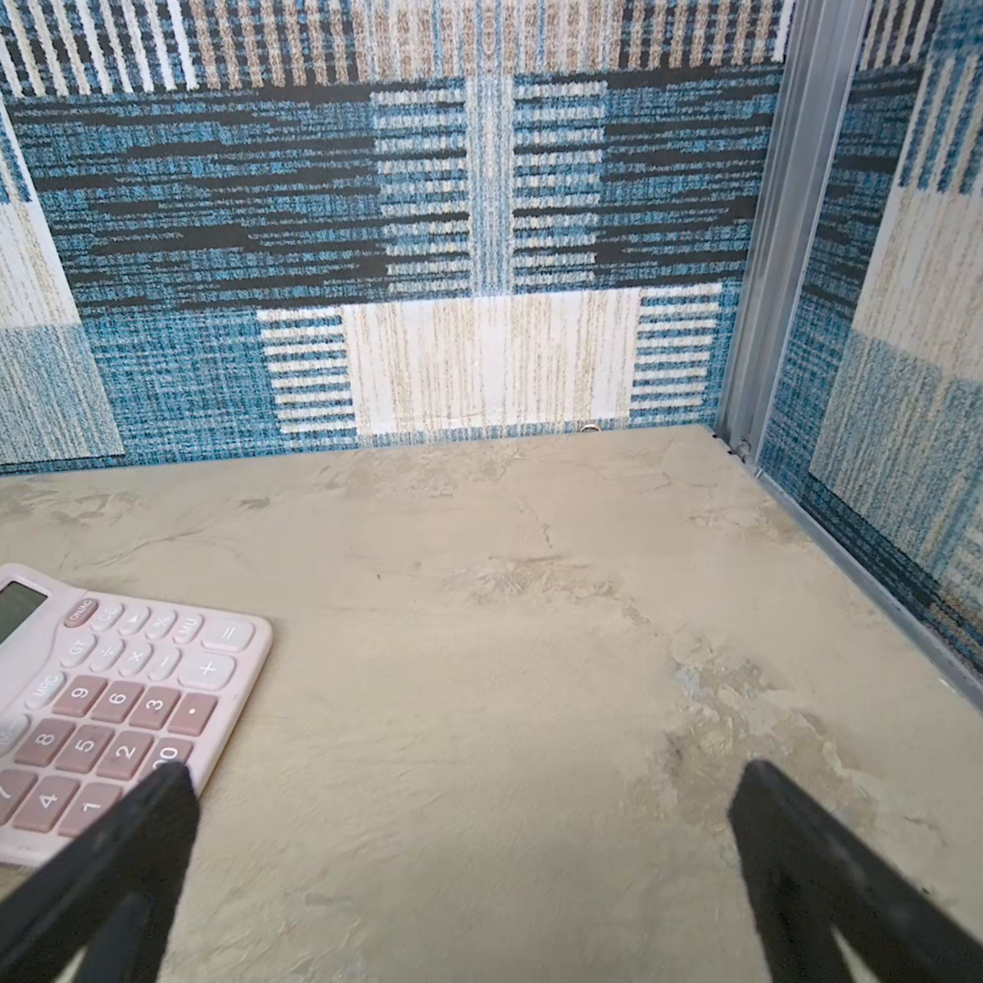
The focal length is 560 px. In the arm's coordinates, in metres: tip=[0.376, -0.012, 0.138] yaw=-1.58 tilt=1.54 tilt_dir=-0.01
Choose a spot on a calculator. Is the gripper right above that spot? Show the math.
Calculator: pixel (47, 705)
Spot straight below the gripper: below the image
Offset right in the image: about -0.182 m
Offset up in the image: about 0.109 m
Image right, in the arm's axes = (cos(yaw), sin(yaw)) = (cos(-1.58), sin(-1.58)) = (-0.009, -1.000)
Image up, in the arm's axes = (-sin(yaw), cos(yaw)) = (1.000, -0.009)
Move = offset right * image right + offset up * image up = -0.182 * (-0.009, -1.000) + 0.109 * (1.000, -0.009) = (0.111, 0.181) m
Goal = tip + move = (0.376, -0.012) + (0.111, 0.181) = (0.487, 0.169) m
Length of the move = sqrt(0.111^2 + 0.181^2) = 0.212 m
Lined up (within 0.02 m)? 0.212 >= 0.02, so no
